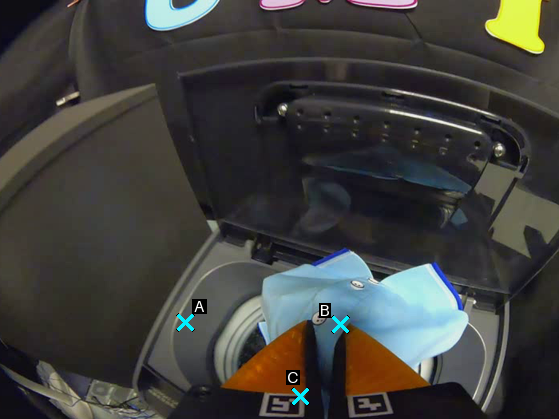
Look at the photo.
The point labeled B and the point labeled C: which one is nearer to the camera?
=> point labeled C
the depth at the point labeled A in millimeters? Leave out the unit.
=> 288
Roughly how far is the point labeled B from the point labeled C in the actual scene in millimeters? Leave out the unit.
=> 67
